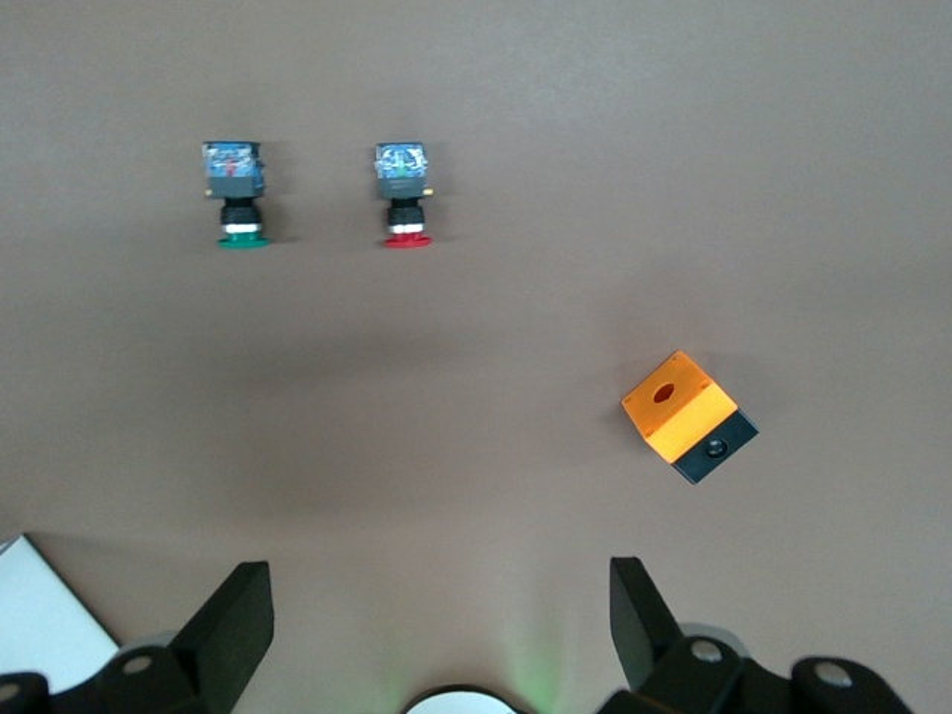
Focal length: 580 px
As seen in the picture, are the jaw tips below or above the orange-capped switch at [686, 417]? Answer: In the picture, the jaw tips are below the orange-capped switch at [686, 417].
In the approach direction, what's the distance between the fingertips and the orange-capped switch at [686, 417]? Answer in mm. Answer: That'd be 293 millimeters.
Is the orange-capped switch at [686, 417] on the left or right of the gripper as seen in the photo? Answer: Right, judging by the image.
